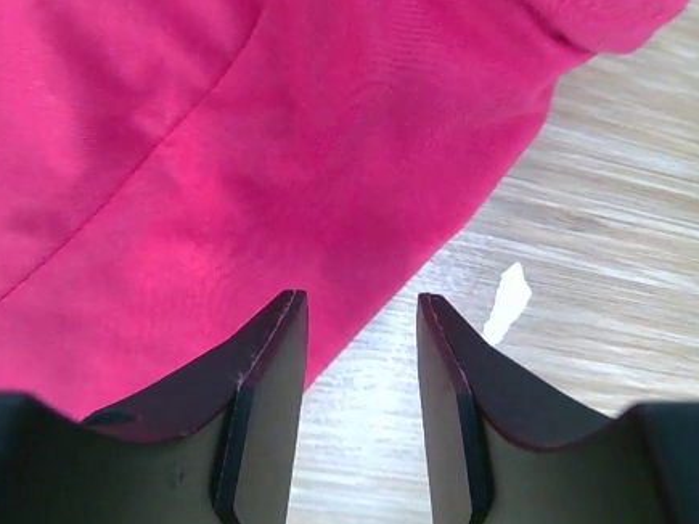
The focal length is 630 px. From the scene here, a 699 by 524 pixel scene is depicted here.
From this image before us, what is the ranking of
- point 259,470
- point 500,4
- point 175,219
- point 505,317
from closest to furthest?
1. point 259,470
2. point 500,4
3. point 175,219
4. point 505,317

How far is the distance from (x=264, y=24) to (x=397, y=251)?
0.221 feet

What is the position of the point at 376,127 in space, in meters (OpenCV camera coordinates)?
(0.007, -0.034, 0.157)

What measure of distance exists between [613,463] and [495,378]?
0.169 feet

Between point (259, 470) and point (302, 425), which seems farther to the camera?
point (302, 425)

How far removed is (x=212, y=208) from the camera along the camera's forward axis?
163mm

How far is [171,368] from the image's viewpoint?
179mm

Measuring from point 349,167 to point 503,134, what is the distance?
0.133 ft

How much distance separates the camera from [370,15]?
5.82 inches

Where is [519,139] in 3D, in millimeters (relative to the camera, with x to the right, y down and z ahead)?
(44, -32, 161)

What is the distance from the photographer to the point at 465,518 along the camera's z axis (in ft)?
0.244

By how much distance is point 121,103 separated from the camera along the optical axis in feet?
0.509

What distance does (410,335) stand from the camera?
189 millimetres

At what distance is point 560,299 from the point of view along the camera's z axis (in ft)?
0.626

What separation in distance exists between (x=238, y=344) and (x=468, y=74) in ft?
0.288

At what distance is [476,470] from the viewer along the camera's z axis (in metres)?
0.067

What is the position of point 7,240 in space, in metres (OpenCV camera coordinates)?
(-0.088, -0.006, 0.163)

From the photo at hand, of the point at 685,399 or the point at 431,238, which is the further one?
the point at 685,399

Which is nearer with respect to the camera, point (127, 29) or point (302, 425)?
point (127, 29)

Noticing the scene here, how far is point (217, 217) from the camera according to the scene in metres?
0.164

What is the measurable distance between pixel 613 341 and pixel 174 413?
0.528 ft

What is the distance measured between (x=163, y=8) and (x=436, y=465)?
12.0 cm

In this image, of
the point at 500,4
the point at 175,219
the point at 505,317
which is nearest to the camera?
the point at 500,4
